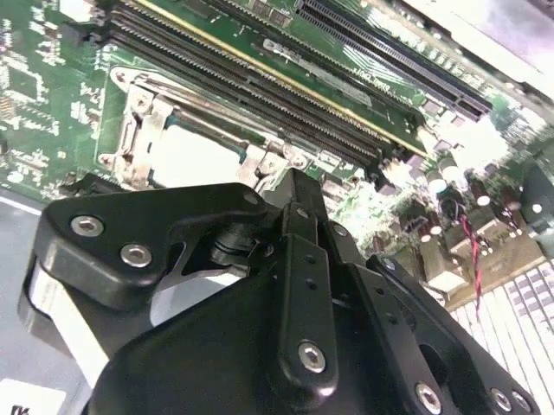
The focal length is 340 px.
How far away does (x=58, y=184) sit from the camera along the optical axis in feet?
0.708

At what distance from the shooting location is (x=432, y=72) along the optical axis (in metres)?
0.136

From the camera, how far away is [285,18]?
136 mm

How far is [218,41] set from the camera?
11.3cm

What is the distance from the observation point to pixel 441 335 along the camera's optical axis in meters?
0.095

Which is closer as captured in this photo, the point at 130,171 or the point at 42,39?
the point at 42,39

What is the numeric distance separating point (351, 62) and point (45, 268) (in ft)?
0.435

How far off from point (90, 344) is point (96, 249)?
18 millimetres

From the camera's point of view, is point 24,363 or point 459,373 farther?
point 24,363

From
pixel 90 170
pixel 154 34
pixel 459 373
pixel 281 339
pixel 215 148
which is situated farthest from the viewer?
pixel 90 170

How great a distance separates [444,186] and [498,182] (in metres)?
0.031

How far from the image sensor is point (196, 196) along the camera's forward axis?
3.87 inches

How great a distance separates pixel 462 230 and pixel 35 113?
0.802ft

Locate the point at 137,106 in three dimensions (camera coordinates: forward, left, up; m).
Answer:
(0.164, 0.067, 0.048)

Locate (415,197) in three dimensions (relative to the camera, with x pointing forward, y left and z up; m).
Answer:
(0.192, -0.078, 0.005)

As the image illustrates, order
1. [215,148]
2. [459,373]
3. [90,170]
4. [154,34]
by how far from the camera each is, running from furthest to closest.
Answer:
[90,170], [215,148], [154,34], [459,373]

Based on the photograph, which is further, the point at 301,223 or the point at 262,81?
the point at 262,81

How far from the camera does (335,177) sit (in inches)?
7.36

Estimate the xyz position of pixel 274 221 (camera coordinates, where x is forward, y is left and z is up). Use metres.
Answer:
(0.120, 0.000, -0.006)

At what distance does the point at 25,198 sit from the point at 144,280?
0.217 m

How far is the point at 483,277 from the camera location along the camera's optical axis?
0.613 feet

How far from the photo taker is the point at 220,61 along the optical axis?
0.487 ft

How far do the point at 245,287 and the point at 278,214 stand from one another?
0.046 m
